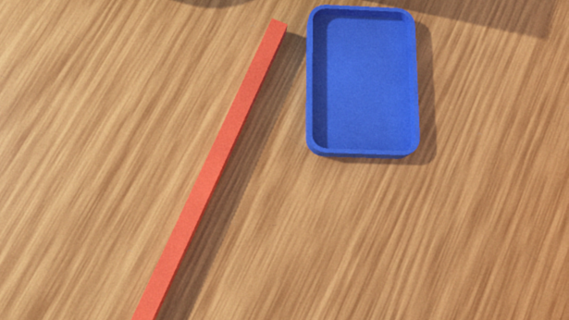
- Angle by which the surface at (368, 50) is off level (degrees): 0 deg
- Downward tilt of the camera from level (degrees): 77 deg
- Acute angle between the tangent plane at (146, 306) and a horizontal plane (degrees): 0 deg
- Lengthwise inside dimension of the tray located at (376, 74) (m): 0.110 m
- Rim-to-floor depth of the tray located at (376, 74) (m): 0.010 m
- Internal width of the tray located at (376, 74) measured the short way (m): 0.076 m
